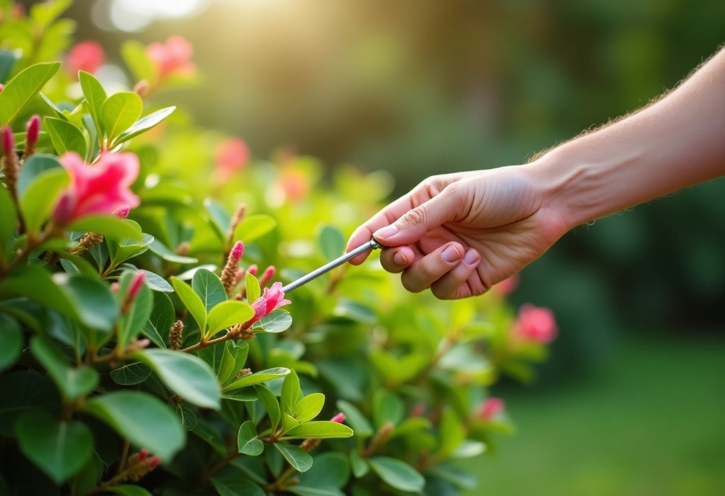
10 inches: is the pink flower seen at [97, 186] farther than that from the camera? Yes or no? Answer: yes
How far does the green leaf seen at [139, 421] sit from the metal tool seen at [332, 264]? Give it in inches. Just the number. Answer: 9.6
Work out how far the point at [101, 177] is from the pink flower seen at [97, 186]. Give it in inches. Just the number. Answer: 0.2
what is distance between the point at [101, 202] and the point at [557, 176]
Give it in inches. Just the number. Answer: 19.0
